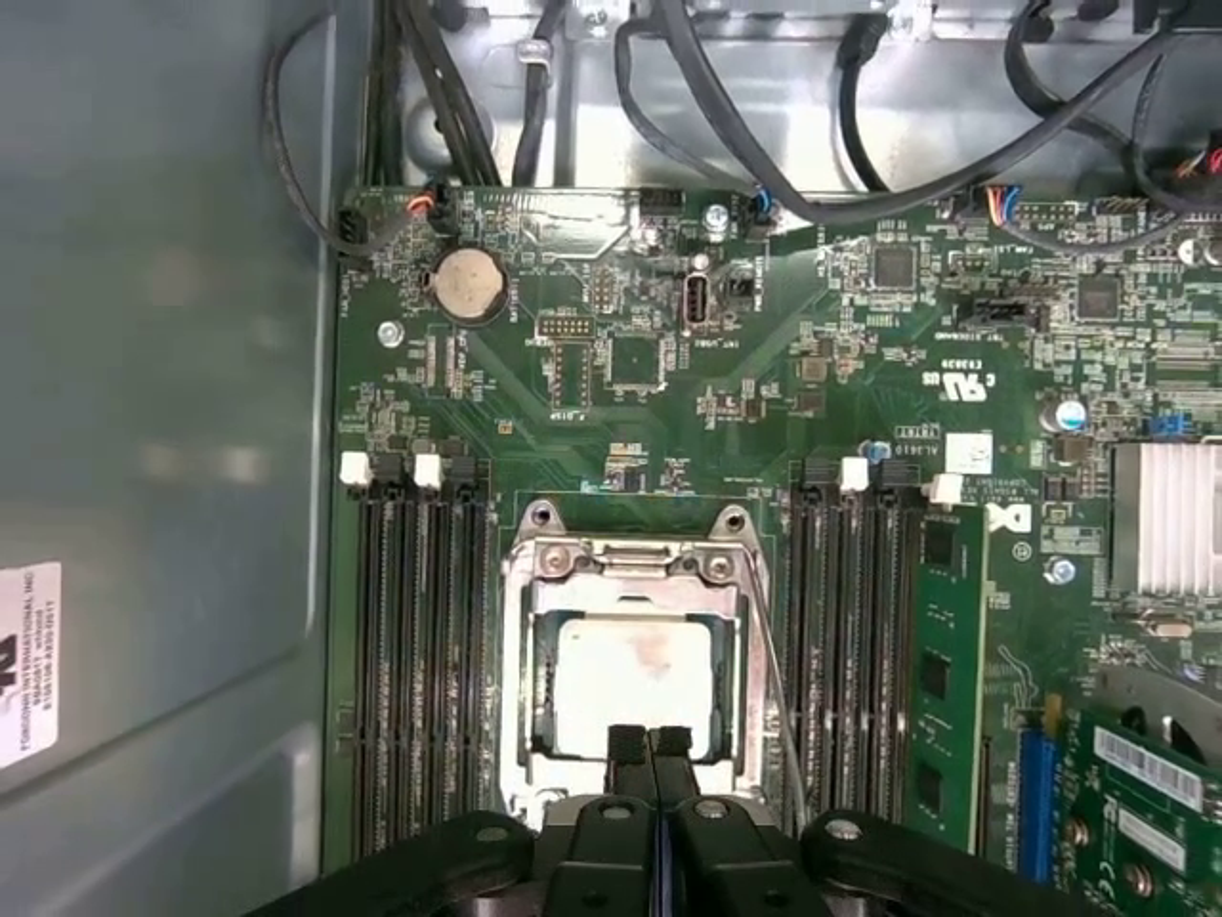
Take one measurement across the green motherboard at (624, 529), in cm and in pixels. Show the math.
Real span ~ 22.4 cm
Opposite edges: (335, 529), (1112, 529)
Span in pixels = 1112 - 335 = 777 px
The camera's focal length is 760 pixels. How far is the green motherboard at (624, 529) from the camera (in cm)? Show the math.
Distance = focal length * real span / span in pixels = 760 * 22.4 / 777 = 21.9 cm
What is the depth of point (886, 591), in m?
0.212
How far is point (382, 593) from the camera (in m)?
0.221
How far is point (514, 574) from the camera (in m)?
0.218
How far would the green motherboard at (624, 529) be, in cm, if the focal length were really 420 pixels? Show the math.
Distance = focal length * real span / span in pixels = 420 * 22.4 / 777 = 12.1 cm
